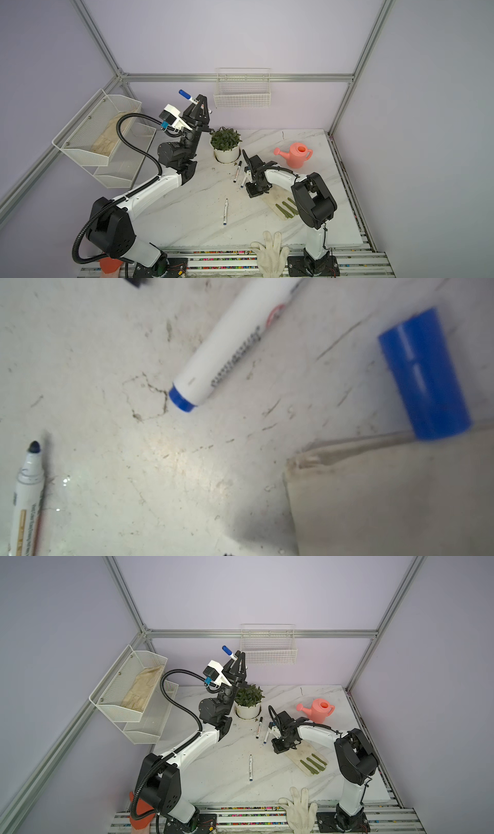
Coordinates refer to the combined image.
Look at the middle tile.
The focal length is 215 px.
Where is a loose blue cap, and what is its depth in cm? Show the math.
Position in the image: (424, 373)
Edge pixels: (405, 319), (443, 438)
Apparent span = √((443 − 405)² + (438 − 319)²) = 125 px
True span ≈ 3.6 cm
Depth = focal length × true span ÷ apparent span = 215 × 3.6 ÷ 125 = 6.2 cm
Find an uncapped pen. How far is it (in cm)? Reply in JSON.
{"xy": [24, 519], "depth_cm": 14.2}
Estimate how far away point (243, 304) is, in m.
0.070
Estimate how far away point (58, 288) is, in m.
0.100
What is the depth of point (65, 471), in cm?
13.0
